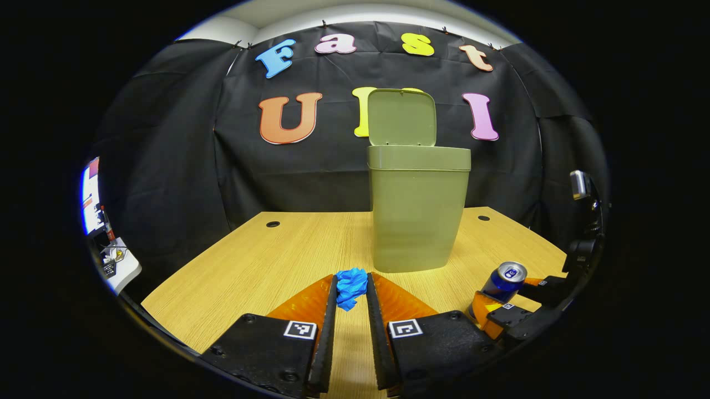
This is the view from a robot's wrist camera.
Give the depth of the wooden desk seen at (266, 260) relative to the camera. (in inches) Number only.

15.4

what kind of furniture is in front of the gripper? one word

Table

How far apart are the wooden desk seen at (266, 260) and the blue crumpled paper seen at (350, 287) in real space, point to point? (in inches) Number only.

14.1

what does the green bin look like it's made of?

Smooth plastic

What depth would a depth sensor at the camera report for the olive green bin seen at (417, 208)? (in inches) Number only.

11.1

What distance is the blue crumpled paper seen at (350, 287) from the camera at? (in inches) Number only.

4.9

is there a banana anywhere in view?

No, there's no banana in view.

